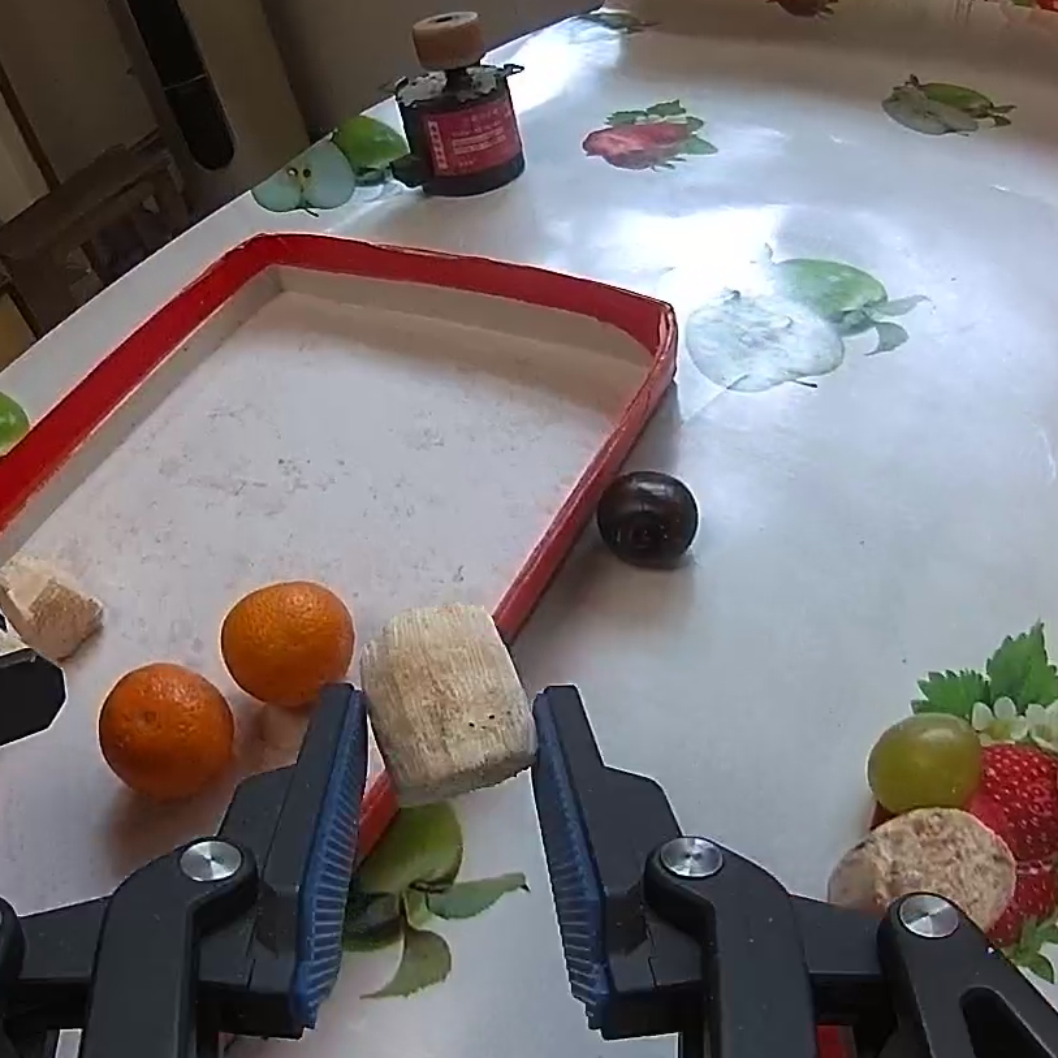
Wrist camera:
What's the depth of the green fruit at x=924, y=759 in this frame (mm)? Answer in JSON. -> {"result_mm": 148}
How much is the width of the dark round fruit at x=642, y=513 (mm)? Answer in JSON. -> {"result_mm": 28}
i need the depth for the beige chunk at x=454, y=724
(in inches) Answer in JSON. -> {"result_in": 4.4}
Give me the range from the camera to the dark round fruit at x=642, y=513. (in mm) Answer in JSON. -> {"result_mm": 212}
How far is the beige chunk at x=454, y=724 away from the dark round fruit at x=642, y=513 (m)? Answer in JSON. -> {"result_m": 0.116}
